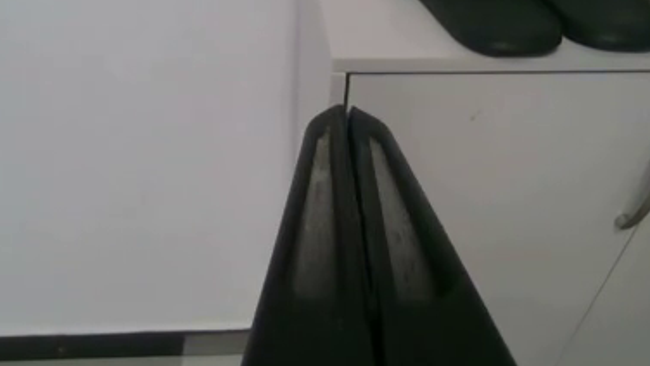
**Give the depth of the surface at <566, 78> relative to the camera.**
30.0cm or so.

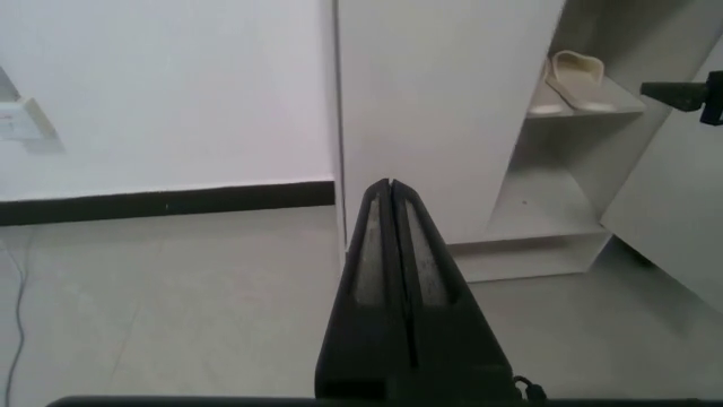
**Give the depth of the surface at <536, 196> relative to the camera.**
62.1cm or so.

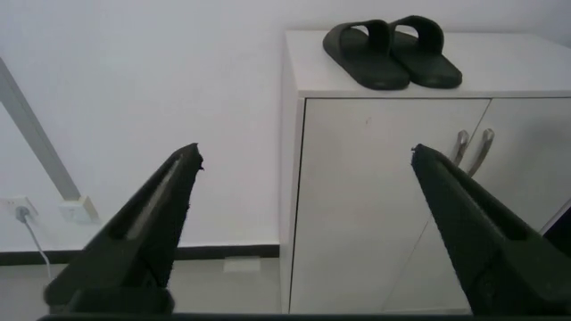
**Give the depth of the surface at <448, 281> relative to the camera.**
59.7cm or so.

